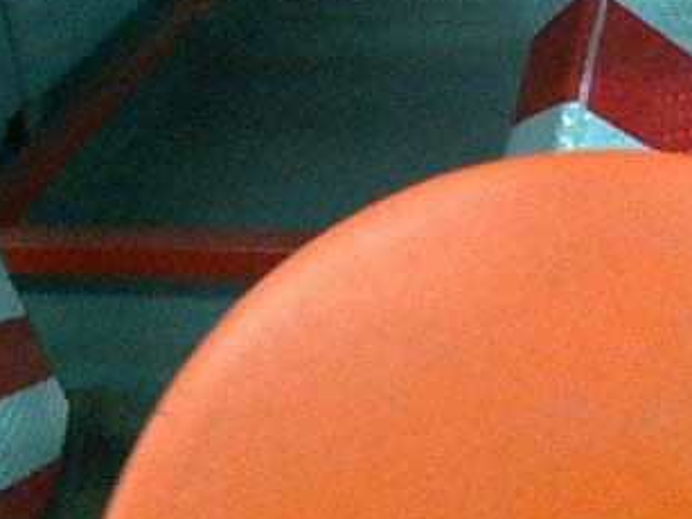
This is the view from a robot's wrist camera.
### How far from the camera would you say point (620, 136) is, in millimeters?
524mm

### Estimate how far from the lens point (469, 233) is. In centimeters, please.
10.0cm

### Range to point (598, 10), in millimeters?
501mm

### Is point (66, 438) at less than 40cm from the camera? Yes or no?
no

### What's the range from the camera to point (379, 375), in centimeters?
9.3cm

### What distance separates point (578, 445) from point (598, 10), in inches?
18.1in

